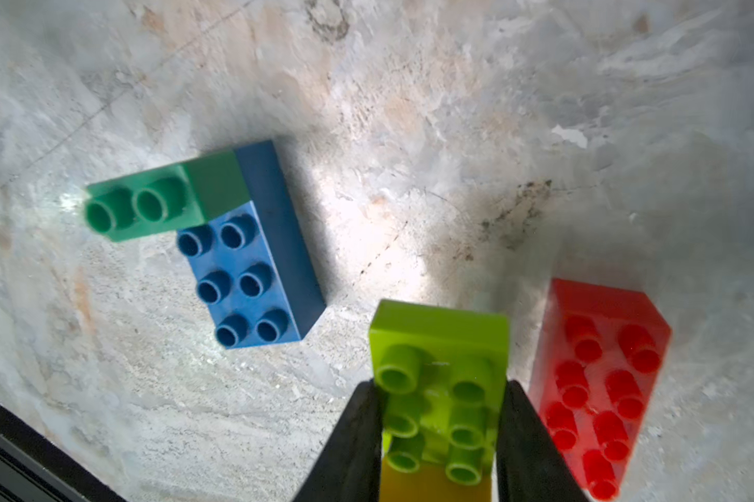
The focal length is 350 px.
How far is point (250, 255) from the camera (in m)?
0.11
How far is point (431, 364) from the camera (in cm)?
8.5
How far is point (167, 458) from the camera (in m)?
0.18
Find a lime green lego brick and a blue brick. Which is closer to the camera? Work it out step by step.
Lime green lego brick: at (439, 351), depth ≈ 8.3 cm
Blue brick: at (245, 253), depth ≈ 11.2 cm
Depths: 8.3 < 11.2
Closer to the camera: lime green lego brick
